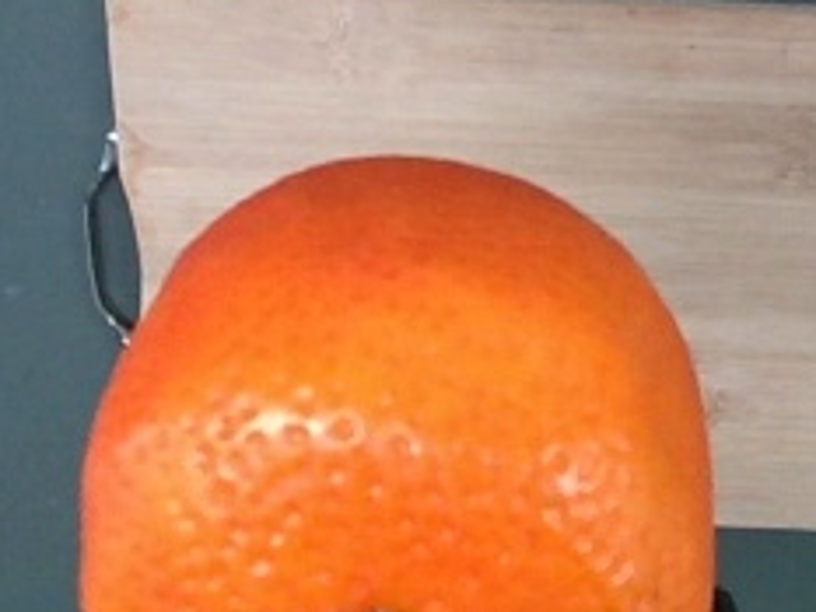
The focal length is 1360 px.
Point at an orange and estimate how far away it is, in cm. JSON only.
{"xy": [397, 480], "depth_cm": 11.9}
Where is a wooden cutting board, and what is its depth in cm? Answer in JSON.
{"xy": [754, 141], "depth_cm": 53.5}
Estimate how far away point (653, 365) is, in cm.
13.6
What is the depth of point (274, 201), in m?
0.15
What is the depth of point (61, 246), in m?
0.58
